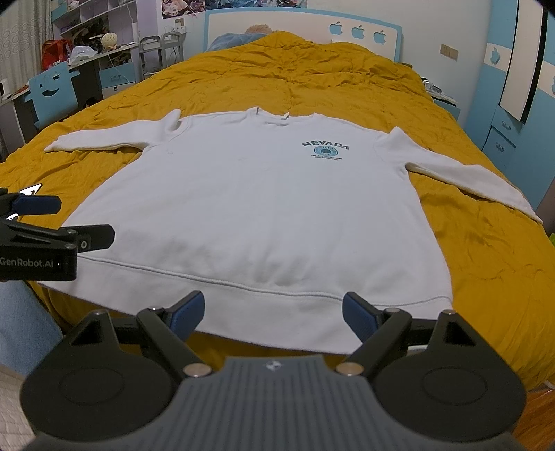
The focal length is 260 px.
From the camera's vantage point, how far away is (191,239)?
0.26 metres

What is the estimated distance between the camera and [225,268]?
243mm

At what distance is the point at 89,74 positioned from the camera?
159.2 cm

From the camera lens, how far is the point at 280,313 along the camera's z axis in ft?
0.73

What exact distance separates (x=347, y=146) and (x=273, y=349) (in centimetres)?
44.9

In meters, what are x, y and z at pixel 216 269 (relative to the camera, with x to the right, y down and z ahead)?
(-0.054, 0.033, 0.242)

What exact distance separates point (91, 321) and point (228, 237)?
0.674ft

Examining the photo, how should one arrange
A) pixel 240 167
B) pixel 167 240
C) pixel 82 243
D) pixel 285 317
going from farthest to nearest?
pixel 240 167 > pixel 167 240 > pixel 285 317 > pixel 82 243

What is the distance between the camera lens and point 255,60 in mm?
1261

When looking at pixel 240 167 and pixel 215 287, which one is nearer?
pixel 215 287

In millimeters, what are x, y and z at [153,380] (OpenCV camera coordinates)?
(-28, 34, 50)

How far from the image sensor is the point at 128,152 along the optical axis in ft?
1.61

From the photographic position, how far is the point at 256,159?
1.498 feet

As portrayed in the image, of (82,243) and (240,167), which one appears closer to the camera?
(82,243)

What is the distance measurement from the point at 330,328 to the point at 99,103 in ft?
3.71

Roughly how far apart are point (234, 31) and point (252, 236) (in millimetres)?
2151

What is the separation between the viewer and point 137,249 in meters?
0.25

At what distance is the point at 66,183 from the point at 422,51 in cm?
238.7

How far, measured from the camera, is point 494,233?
33.4 centimetres

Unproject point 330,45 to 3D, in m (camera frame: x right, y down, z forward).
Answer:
(0.370, -1.235, 1.345)

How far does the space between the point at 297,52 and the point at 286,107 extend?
37.41 inches

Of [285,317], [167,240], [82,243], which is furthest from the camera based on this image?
[167,240]

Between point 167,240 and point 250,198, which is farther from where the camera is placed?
point 250,198
